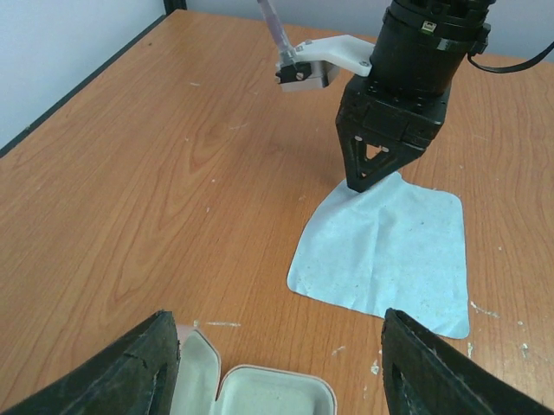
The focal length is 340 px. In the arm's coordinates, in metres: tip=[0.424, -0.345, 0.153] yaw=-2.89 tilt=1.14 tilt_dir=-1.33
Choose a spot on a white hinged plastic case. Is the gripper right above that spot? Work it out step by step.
White hinged plastic case: pixel (267, 391)
Spot straight below the gripper: below the picture
Offset right in the picture ≈ -0.005 m
Offset up in the picture ≈ 0.015 m
Picture right, in the arm's axes = (cos(yaw), sin(yaw)) = (cos(-2.89), sin(-2.89)) = (-0.969, -0.249)
Picture up, in the arm's axes = (-sin(yaw), cos(yaw)) = (0.249, -0.969)
Move = offset right × picture right + offset up × picture up = -0.005 × (-0.969, -0.249) + 0.015 × (0.249, -0.969) = (0.009, -0.013) m
Target = tip + move = (0.424, -0.345) + (0.009, -0.013) = (0.433, -0.358) m
Distance to move = √(0.009² + (-0.013)²) = 0.016 m
Lined up (within 0.02 m)? 0.016 < 0.02, so yes
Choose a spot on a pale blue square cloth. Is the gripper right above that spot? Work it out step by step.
Pale blue square cloth: pixel (390, 251)
Spot straight below the gripper: below the picture
Offset right in the picture ≈ 0.094 m
Offset up in the picture ≈ 0.119 m
Picture right, in the arm's axes = (cos(yaw), sin(yaw)) = (cos(-2.89), sin(-2.89)) = (-0.969, -0.249)
Picture up, in the arm's axes = (-sin(yaw), cos(yaw)) = (0.249, -0.969)
Move = offset right × picture right + offset up × picture up = 0.094 × (-0.969, -0.249) + 0.119 × (0.249, -0.969) = (-0.061, -0.139) m
Target = tip + move = (0.424, -0.345) + (-0.061, -0.139) = (0.363, -0.484) m
Distance to move = √((-0.061)² + (-0.139)²) = 0.152 m
Lined up (within 0.02 m)? 0.152 ≥ 0.02, so no
